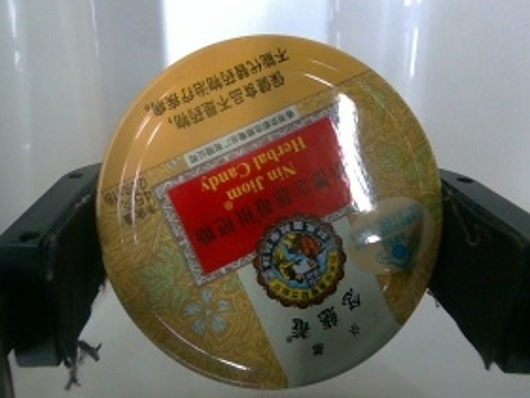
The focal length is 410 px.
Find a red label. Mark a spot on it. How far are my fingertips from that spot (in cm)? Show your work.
Where the fingertips would meet: at (253, 194), depth ≈ 11.2 cm
Red label: at (284, 180), depth ≈ 7.5 cm
Ahead = object depth − fingertip depth = 7.5 − 11.2 = -3.7 cm
Right of the fingertips ≈ 0.3 cm
Down from the fingertips ≈ -0.5 cm
Straight-line distance = √(ahead² + right² + down²) = √((-3.7)² + 0.3² + (-0.5)²) = 3.7 cm
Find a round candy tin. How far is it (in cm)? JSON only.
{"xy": [269, 199], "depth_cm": 7.5}
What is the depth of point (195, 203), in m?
0.075
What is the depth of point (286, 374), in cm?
7.9
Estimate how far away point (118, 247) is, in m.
0.076
